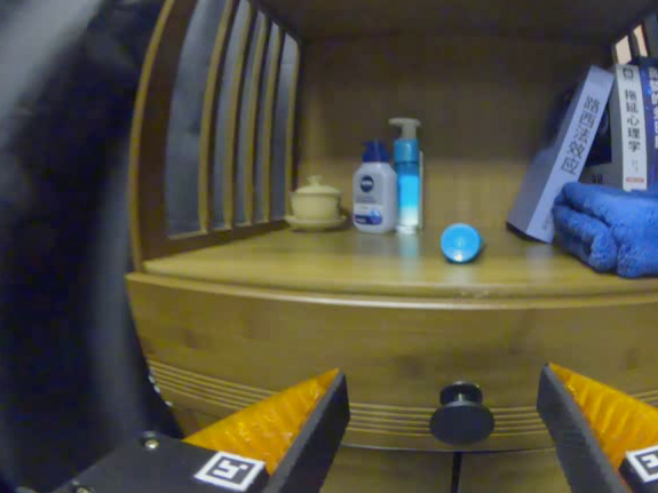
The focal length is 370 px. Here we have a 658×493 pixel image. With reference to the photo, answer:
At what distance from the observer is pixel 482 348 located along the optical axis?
204 millimetres

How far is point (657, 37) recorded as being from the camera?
0.260m

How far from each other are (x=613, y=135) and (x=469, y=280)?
0.311 metres

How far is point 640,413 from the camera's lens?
76mm

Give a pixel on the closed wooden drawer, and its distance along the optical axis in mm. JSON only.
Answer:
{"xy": [452, 357], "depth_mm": 211}

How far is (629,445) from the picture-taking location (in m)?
0.064

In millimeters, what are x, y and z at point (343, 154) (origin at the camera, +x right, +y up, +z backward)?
(19, 168, -591)

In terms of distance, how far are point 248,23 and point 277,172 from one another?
261 millimetres

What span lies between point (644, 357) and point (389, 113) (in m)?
0.522

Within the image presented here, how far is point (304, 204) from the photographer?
0.510 m

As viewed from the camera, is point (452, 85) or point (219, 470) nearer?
point (219, 470)

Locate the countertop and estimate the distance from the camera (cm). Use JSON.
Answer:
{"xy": [343, 265], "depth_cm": 29.7}

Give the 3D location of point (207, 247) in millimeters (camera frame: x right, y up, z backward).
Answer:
(-133, -2, -393)

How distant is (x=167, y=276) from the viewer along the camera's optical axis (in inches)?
11.09

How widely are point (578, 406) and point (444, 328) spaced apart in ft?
0.384

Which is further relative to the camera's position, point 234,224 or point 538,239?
point 234,224

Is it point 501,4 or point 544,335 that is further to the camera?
point 501,4

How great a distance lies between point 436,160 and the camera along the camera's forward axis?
546mm

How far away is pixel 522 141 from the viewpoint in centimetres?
49.7
